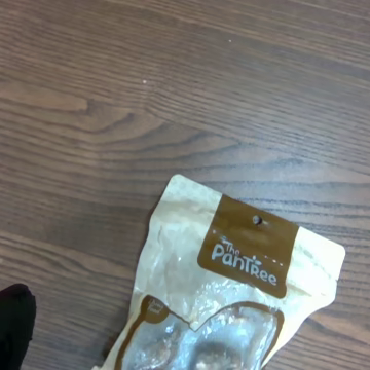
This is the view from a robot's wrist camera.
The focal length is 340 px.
Only counting the approach direction, the pouch at pixel 230,272 is forward of the fingertip plane by 0.122 m.
The left-right offset of the pouch at pixel 230,272 with respect to the end effector is 0.018 m right.
